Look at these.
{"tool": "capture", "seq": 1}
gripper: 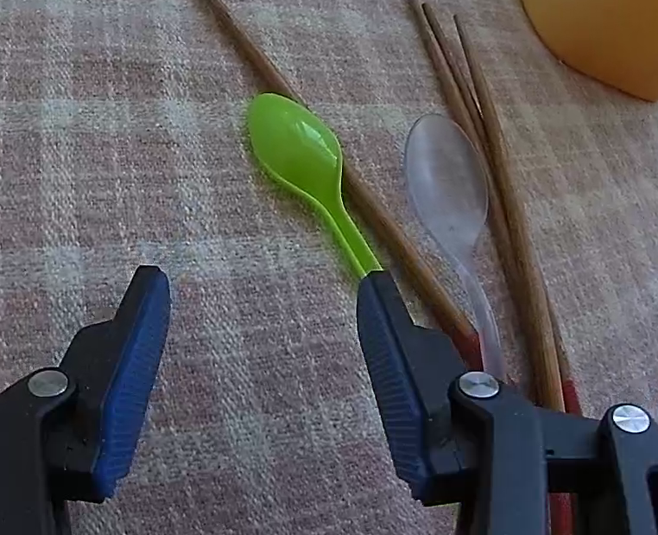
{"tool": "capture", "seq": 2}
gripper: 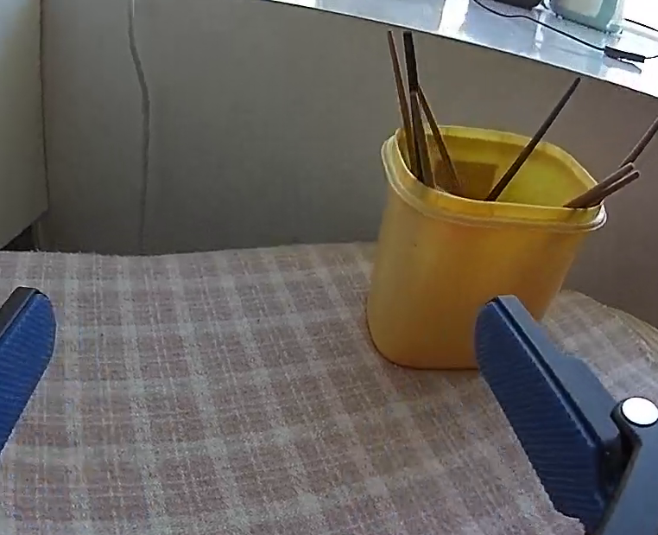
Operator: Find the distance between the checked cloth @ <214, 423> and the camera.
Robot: About 31 cm from the camera.
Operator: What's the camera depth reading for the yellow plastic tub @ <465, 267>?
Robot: The camera is 31 cm from the yellow plastic tub @ <465, 267>.
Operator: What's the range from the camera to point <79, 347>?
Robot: Maybe 32 cm.
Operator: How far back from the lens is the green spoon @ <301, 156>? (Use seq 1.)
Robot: Depth: 16 cm.
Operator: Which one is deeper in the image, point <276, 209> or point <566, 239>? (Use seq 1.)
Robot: Farther: point <566, 239>
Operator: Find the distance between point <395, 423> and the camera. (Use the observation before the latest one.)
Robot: It's about 9 cm away.
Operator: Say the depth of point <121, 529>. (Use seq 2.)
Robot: 23 cm, roughly.
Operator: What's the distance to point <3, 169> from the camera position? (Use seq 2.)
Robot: 52 cm or so.
